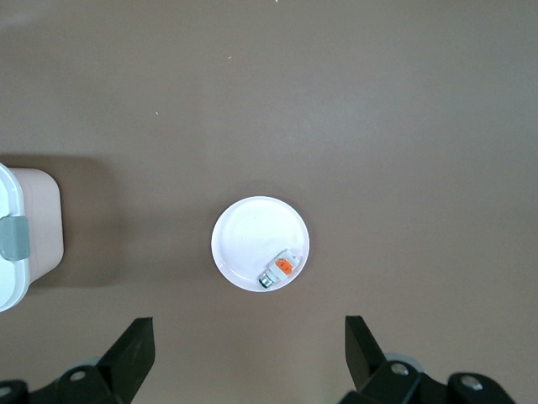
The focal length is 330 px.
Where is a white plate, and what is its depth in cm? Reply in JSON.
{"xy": [261, 226], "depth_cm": 62.2}
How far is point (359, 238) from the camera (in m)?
0.631
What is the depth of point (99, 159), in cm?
60.8
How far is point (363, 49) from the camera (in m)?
0.584
